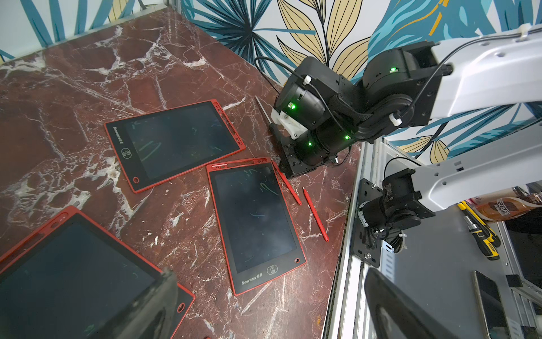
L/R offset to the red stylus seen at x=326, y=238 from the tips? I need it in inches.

4.7 in right

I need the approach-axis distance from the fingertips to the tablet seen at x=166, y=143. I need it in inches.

roughly 11.4 in

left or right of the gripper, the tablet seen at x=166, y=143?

left

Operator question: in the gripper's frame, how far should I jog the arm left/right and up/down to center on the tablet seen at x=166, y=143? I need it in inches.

8.0 in left; 1.5 in down

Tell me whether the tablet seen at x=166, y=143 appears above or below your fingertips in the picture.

above

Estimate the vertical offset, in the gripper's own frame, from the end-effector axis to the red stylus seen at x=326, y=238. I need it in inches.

8.5 in down

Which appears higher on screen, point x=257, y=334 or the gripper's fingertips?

the gripper's fingertips

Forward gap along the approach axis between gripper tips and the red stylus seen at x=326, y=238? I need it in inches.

roughly 9.2 in

